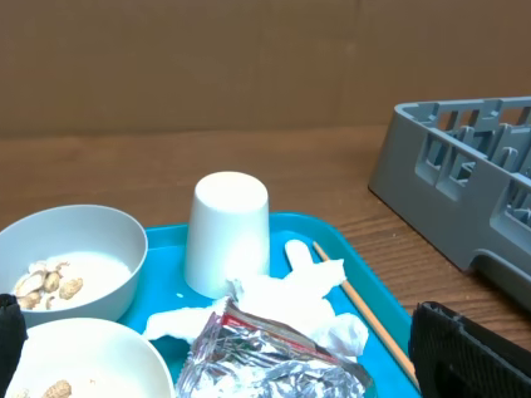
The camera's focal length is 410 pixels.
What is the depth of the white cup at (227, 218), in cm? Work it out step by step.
Actual span ≈ 8.9 cm
Opposite edges: (227, 172), (227, 285)
Span in the image = 285 − 172 = 113 px
Depth = focal length × actual span ÷ span in the image = 410 × 8.9 ÷ 113 = 32.3 cm
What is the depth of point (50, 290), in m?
0.312
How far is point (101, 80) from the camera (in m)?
0.568
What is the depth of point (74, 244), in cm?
35.5
